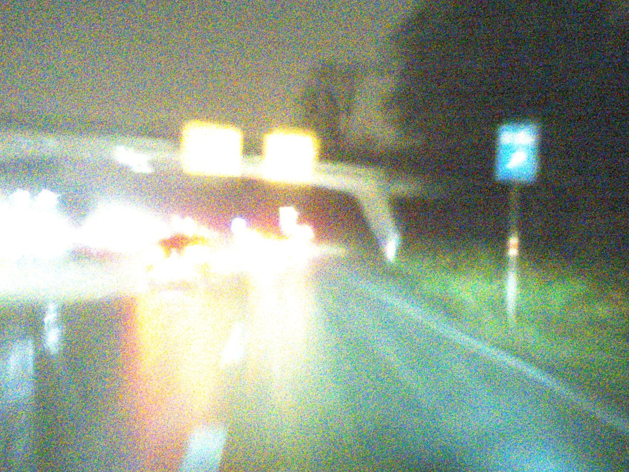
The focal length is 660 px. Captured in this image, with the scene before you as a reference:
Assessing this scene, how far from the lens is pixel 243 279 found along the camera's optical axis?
44797 millimetres

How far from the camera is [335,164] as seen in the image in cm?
4680

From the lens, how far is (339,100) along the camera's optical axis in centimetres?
4606

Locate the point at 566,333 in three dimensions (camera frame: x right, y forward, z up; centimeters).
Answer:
(381, 998, -141)

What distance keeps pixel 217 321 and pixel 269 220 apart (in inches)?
293

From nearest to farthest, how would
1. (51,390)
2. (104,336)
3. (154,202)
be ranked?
1. (51,390)
2. (104,336)
3. (154,202)

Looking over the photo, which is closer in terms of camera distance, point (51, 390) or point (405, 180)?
point (51, 390)

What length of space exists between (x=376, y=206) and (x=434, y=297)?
35830 millimetres

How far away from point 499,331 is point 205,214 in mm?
35622

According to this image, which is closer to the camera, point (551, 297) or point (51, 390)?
point (51, 390)

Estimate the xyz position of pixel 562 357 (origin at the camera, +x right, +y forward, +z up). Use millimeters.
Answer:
(3059, 8153, -1432)

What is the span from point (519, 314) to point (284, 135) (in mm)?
35042

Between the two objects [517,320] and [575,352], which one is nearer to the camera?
[575,352]

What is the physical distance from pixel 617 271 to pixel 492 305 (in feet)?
10.2

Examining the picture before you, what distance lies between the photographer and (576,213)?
15318 mm

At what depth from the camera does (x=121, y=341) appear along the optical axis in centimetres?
929

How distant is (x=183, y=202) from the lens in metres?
43.9

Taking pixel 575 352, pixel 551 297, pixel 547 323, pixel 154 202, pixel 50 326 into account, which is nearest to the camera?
pixel 575 352

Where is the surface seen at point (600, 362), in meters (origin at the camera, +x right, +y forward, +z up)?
(3.46, 7.96, -1.45)

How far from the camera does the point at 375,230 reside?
53.5 metres

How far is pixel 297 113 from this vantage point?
45998 millimetres

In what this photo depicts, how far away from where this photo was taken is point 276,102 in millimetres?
45579

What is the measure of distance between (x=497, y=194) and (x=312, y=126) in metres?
35.8
